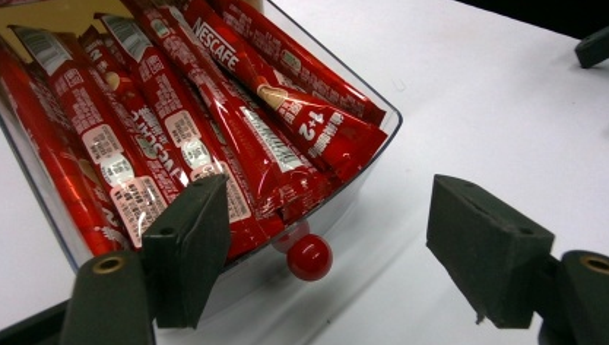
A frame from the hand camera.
Input: Compute the norm of the vector from the spot at (51, 149) to the spot at (326, 133). Use cm. Use a full sentence.
Output: In the real scene, the spot at (51, 149) and the spot at (326, 133) are separated by 9.6 centimetres, point to point.
Input: Would you say the small red knob @ (310, 256) sits under 20 centimetres away from the camera? True or false?
Output: true
Input: Which of these two is further from the camera: the spot at (481, 279), the spot at (292, 199)? Use a full sentence.
Output: Ranking the spot at (481, 279) and the spot at (292, 199) by depth, the farther comes out as the spot at (292, 199).
Input: Guess how far the spot at (343, 173) is from the lens. Use cm. Use a full sentence.
Output: The range from the camera to the spot at (343, 173) is 12.4 centimetres.
Input: Of the spot at (322, 82) and the spot at (51, 149), which lies nearer to the camera? Use a full sentence.
Output: Of the spot at (322, 82) and the spot at (51, 149), the camera is closer to the spot at (51, 149).
